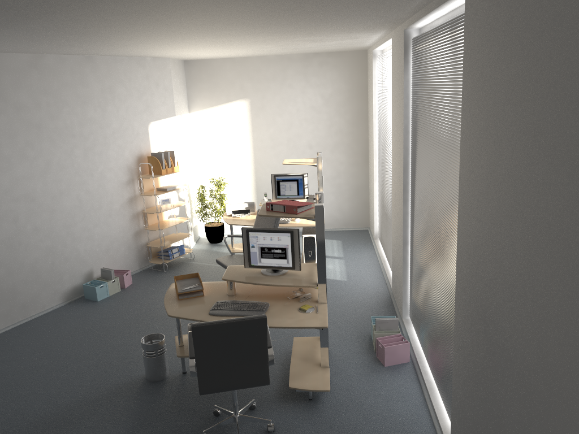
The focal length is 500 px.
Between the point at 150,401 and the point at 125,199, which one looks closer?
the point at 150,401

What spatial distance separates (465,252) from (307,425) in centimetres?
188

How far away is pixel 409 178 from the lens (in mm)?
4918

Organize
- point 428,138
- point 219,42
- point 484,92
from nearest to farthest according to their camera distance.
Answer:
point 484,92
point 428,138
point 219,42

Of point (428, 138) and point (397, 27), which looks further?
point (397, 27)

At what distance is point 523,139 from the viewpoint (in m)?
1.95

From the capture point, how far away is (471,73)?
2586 mm

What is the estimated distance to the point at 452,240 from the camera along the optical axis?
3384mm

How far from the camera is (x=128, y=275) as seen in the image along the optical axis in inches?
265

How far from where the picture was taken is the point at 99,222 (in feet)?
21.7

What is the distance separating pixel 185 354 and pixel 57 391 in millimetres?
1182

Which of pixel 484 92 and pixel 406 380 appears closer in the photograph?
pixel 484 92

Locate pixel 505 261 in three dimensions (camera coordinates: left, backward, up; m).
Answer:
(-0.95, -2.20, -0.19)

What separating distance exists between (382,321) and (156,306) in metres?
2.81

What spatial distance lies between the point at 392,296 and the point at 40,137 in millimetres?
4503

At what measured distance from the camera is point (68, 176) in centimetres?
617

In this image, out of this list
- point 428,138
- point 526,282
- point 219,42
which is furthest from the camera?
point 219,42

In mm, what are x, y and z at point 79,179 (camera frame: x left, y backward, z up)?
(2642, -6308, 473)

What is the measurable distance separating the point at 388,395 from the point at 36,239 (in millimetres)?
4337

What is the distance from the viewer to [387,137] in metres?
6.45

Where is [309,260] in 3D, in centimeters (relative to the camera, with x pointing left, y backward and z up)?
(-27, -676, -59)

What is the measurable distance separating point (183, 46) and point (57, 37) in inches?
65.8

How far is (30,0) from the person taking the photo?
264 cm
